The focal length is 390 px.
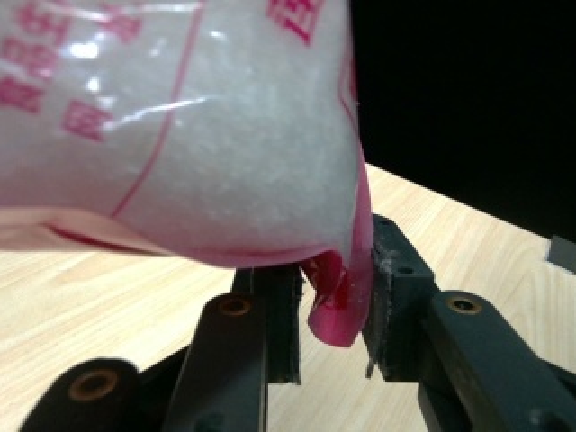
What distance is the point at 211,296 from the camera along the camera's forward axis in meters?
0.19

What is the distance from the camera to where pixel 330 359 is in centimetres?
16.8

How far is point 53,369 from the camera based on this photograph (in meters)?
0.14

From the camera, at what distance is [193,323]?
0.17 meters

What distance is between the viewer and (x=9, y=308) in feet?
0.54

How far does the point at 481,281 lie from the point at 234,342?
0.702 feet

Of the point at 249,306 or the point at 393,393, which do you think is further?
the point at 393,393

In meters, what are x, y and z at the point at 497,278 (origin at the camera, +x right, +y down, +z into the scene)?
(0.130, 0.039, 0.240)

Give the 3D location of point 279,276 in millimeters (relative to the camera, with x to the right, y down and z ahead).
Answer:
(-2, 12, 79)

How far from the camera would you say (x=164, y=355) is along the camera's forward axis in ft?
0.52

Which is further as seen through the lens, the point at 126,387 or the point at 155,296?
the point at 155,296

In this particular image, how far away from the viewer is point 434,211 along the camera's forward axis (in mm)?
302

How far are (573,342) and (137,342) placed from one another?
8.53 inches

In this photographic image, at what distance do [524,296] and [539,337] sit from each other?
0.03 metres

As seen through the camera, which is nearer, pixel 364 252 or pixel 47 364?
pixel 364 252

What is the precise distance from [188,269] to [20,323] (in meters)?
0.07

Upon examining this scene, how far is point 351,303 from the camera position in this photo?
3.36 inches
